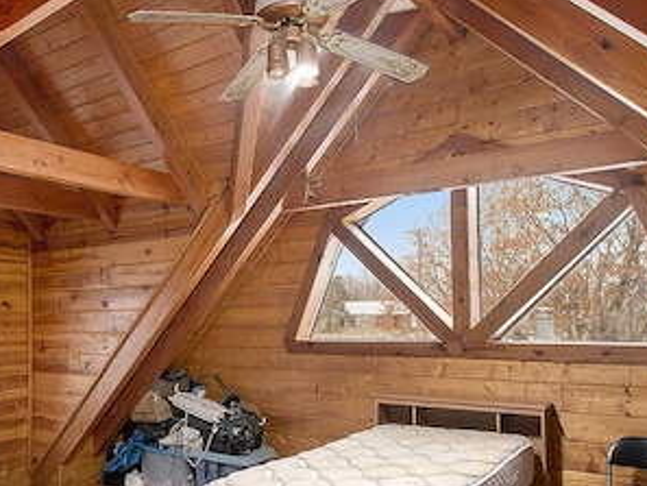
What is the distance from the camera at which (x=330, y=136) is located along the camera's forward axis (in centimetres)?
367

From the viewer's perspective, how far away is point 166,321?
3.71 metres

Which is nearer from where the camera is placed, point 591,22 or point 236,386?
point 591,22

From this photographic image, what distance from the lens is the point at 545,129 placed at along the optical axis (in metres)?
3.42

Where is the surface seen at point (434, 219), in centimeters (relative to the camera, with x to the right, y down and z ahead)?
(68, -13, 396)

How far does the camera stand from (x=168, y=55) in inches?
121

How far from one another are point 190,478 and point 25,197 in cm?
233

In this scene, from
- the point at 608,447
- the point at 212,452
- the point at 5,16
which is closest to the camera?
the point at 5,16

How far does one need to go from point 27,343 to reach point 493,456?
11.5 ft

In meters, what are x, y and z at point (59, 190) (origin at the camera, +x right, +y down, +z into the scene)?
(-1.74, -0.33, 3.86)

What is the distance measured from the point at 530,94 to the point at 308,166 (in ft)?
4.15

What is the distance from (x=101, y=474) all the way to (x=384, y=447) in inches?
110

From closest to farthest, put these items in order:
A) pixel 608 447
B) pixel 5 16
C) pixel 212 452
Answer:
pixel 5 16 < pixel 608 447 < pixel 212 452

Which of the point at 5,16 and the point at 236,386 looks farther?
the point at 236,386

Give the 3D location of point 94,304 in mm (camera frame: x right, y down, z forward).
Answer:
(-1616, 435, 4086)

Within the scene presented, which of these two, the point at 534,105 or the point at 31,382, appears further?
the point at 31,382

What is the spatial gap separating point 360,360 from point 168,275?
142cm

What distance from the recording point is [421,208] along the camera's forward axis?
3996 mm

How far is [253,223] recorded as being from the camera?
3.78 meters

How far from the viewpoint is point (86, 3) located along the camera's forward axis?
2.88 metres

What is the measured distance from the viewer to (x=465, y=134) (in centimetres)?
365

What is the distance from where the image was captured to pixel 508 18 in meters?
2.05

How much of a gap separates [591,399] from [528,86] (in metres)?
1.72
